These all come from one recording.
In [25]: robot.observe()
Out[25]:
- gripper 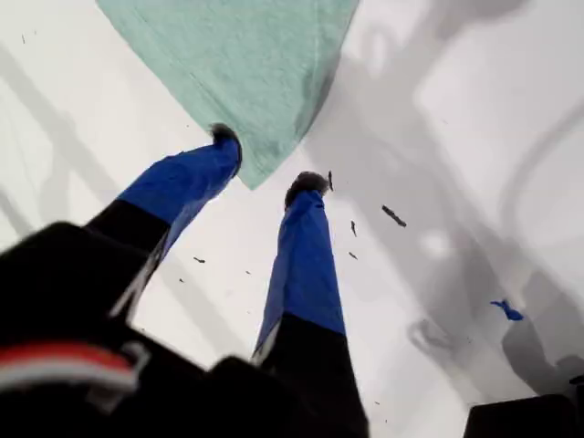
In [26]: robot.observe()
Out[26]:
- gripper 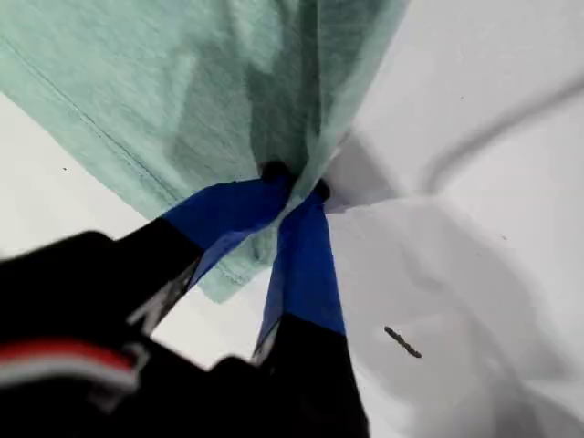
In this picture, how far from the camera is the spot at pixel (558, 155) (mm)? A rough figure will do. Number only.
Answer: 105
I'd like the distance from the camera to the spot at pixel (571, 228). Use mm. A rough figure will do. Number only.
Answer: 115
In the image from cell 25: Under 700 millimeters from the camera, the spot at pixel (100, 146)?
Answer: Yes
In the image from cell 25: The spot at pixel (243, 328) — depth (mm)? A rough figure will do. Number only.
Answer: 301
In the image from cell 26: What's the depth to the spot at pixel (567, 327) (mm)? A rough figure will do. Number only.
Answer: 134
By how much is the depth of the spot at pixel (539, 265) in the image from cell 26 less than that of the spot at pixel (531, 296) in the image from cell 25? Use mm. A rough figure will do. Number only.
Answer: 74
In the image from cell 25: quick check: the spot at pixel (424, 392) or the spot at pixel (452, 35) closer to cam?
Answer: spot at pixel (452, 35)
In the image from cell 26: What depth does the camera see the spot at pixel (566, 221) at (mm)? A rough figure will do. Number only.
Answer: 114
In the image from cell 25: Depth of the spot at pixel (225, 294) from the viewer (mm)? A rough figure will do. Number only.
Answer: 302
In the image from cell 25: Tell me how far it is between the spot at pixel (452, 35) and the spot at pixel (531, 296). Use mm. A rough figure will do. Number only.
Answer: 116
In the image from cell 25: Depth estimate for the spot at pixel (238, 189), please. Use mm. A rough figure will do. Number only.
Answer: 263
